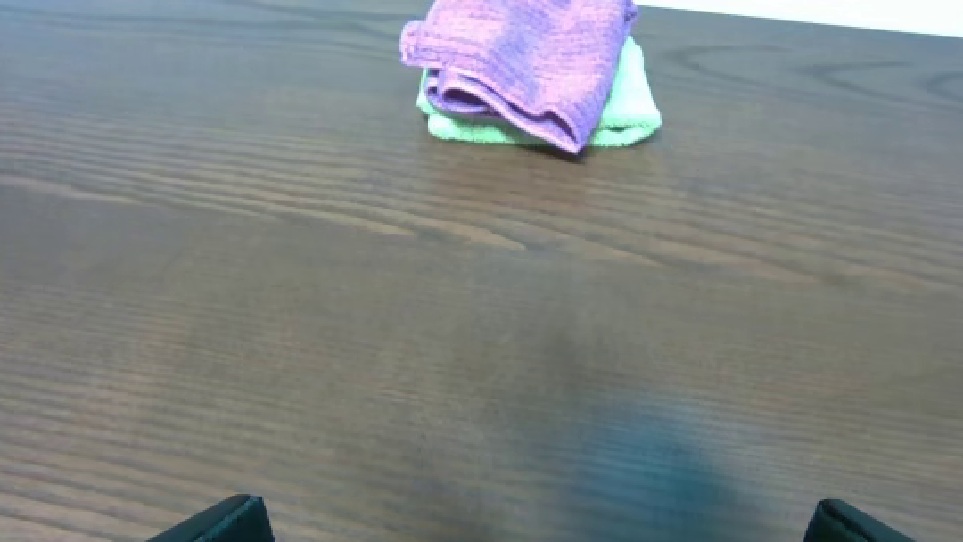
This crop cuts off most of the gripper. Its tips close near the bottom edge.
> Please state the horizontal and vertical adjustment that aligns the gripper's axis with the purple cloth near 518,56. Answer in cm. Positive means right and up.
[-0.9, 6.3]
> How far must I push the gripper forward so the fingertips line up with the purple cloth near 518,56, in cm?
31.6
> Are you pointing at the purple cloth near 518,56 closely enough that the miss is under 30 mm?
No.
